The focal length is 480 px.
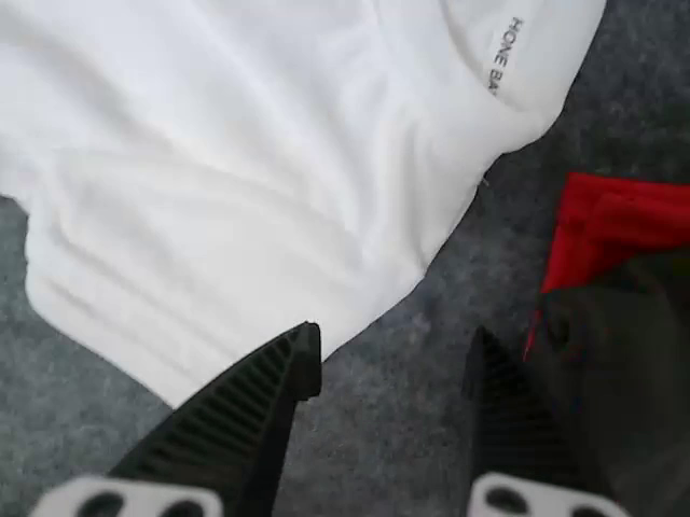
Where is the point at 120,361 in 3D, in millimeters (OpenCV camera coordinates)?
(-101, 44, 210)

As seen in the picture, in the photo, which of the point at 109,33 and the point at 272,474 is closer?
the point at 272,474

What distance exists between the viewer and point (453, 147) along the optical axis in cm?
17.8

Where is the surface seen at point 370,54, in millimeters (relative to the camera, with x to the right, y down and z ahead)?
(5, -70, 167)

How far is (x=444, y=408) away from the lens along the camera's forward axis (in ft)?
0.73

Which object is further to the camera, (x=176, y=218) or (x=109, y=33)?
(x=176, y=218)

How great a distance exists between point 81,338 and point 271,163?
0.11m

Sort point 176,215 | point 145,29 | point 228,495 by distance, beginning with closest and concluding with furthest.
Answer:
point 228,495
point 145,29
point 176,215

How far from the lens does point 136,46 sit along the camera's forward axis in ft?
0.54

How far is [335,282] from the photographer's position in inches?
7.81

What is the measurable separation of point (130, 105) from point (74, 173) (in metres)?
0.04

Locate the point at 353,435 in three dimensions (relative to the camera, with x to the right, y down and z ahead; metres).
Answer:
(-0.001, 0.082, 0.227)

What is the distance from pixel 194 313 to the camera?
202 millimetres

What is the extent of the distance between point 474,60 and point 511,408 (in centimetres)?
12.2

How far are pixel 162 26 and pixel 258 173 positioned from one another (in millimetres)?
57

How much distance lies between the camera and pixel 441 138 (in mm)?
177

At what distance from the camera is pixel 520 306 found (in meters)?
0.20

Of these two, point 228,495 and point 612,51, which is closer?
point 228,495

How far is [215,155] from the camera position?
0.584ft

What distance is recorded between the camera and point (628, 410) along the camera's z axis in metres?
0.14

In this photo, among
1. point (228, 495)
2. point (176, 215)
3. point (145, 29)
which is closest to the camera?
point (228, 495)

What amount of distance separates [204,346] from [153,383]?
3.1cm

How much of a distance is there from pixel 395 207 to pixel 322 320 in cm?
5.7
